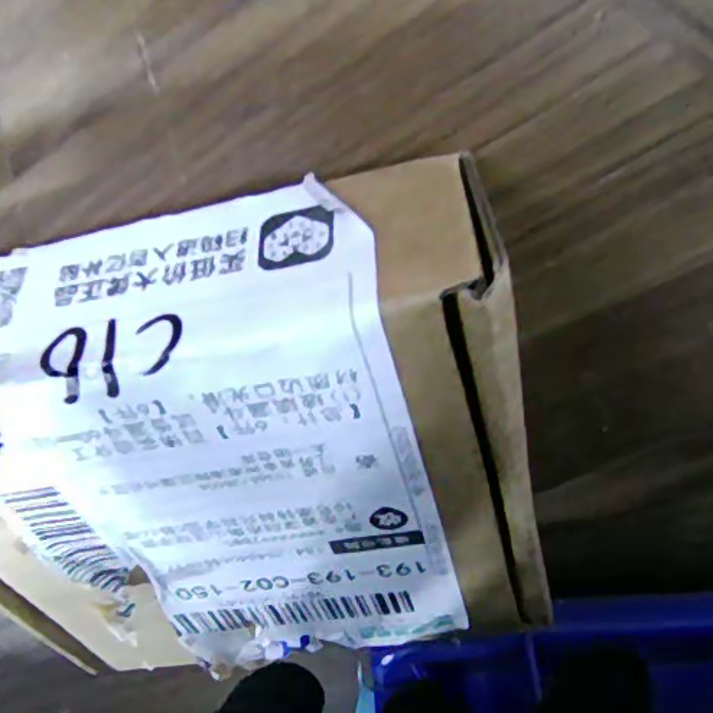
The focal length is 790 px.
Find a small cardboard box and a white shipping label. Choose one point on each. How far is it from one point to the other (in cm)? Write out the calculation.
Small cardboard box: pixel (446, 282), depth ≈ 9.7 cm
White shipping label: pixel (171, 347), depth ≈ 10.5 cm
Gap across the image ≈ 3.6 cm
Depth gap = 10.5 − 9.7 = 0.8 cm
Straight-line distance = √(gap across the image² + depth gap²) = √(3.6² + 0.8²) = 3.7 cm
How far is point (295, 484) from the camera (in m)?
0.12
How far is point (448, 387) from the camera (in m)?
0.11
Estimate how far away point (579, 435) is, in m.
0.17
